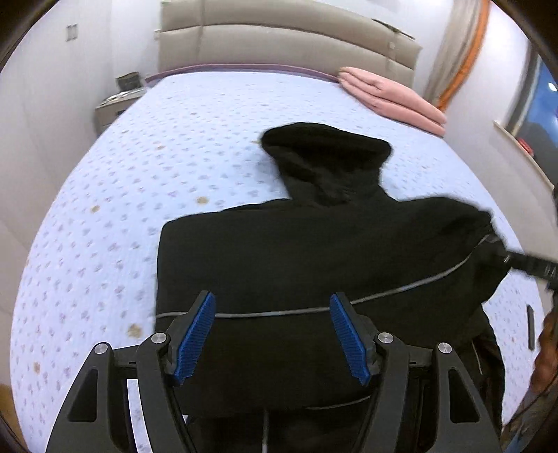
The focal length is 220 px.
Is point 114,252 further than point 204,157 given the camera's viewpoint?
No

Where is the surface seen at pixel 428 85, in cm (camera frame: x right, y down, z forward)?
(145.2, -145.9, 125.5)

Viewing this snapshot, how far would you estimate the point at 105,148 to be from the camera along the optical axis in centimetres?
41.8

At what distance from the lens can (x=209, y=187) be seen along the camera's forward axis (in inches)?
14.45

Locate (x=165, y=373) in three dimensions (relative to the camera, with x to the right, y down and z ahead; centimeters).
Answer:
(-3.8, 4.7, 5.7)

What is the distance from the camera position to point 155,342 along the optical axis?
6.7cm

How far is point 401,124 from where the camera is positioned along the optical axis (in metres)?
0.856

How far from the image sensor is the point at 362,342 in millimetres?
73

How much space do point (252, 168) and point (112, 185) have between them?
0.303m

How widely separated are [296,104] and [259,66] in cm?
64.3

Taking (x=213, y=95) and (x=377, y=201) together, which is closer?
(x=377, y=201)

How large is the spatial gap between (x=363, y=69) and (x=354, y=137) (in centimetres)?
128.1

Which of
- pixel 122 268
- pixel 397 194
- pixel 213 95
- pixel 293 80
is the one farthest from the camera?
pixel 293 80

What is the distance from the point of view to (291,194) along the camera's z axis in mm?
339

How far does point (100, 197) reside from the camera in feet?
1.047

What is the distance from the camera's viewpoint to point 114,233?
279mm

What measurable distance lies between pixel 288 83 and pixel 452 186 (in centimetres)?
91.8

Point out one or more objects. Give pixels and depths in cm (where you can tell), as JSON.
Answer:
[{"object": "black hooded jacket", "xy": [314, 251]}, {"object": "bed", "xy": [139, 174], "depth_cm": 36.7}, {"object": "beige headboard", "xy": [279, 45]}, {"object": "nightstand", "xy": [114, 105], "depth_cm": 94.1}, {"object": "window ledge", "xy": [523, 150]}, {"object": "folded pink blanket", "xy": [390, 98], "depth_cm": 81.9}]
